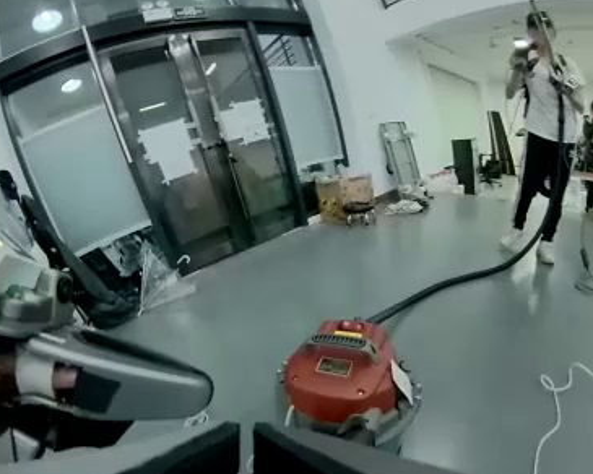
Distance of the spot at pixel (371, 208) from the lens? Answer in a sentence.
The camera sees the spot at pixel (371, 208) at a depth of 2.64 m.
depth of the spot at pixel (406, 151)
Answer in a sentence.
The camera depth at the spot at pixel (406, 151) is 3.62 m.
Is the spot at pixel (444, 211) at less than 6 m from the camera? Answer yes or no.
Yes.
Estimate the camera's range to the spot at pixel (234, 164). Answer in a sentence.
The distance from the camera to the spot at pixel (234, 164) is 2.57 m.
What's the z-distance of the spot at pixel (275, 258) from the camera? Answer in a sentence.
The distance from the camera to the spot at pixel (275, 258) is 2.28 m.
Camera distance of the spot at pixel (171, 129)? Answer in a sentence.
The camera is separated from the spot at pixel (171, 129) by 2.16 m.
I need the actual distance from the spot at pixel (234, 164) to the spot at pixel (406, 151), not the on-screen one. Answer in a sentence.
From the spot at pixel (234, 164) to the spot at pixel (406, 151) it is 2.52 m.
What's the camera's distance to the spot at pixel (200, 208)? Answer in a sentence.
Judging by eye, the spot at pixel (200, 208) is 2.40 m from the camera.
